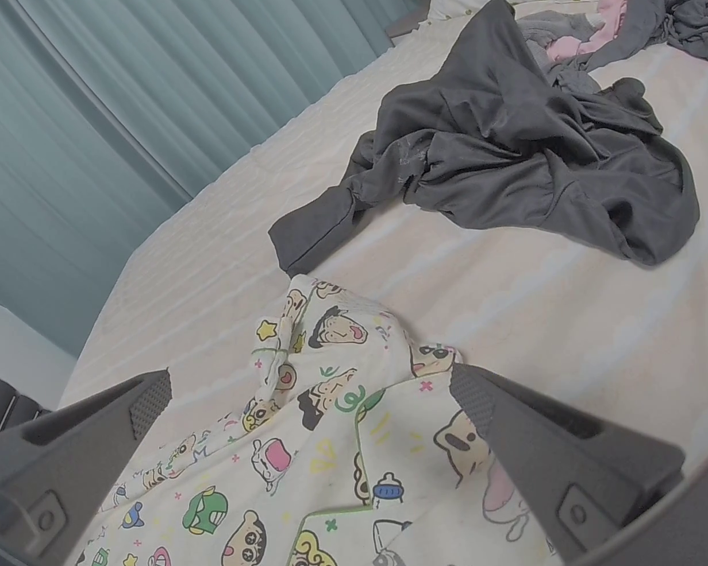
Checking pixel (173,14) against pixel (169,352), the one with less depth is pixel (169,352).
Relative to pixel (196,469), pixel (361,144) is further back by 0.10 m.
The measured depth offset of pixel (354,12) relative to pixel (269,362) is 0.82 m.
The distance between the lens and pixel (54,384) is 1.42 m.
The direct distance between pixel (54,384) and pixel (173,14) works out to 2.41 m.
